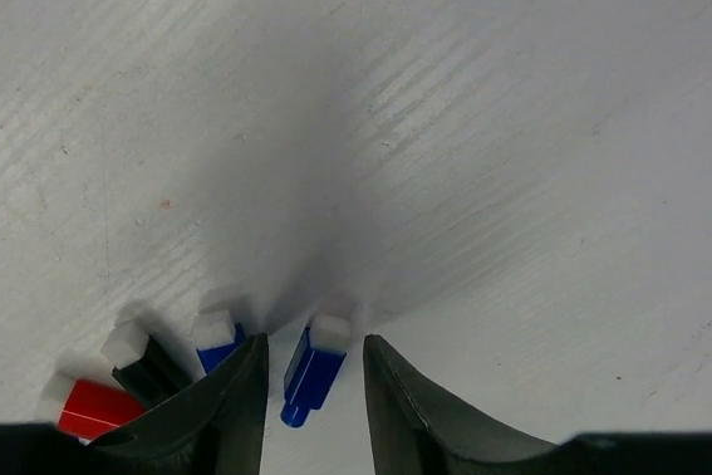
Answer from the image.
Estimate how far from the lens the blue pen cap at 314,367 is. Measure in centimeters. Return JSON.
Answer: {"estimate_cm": 14.9}
